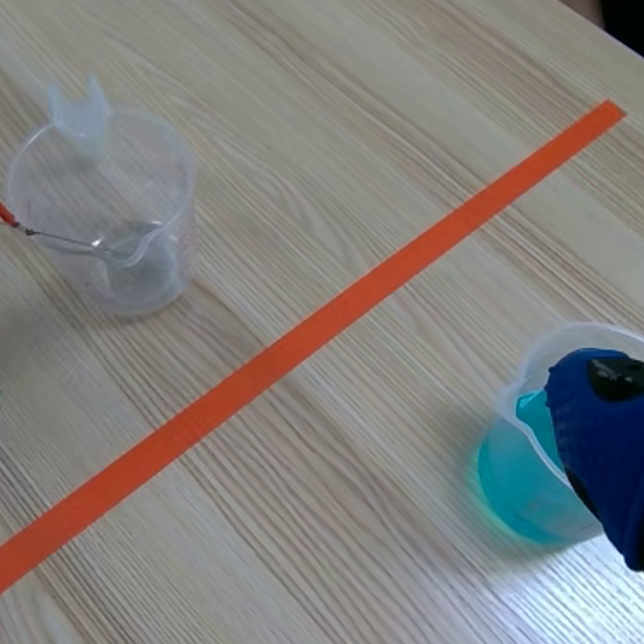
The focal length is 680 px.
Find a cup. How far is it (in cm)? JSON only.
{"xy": [101, 179], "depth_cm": 40.2}
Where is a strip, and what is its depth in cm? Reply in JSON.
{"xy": [61, 523], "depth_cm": 34.6}
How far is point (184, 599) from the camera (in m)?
0.335
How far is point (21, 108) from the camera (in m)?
0.470
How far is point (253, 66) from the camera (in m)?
0.505
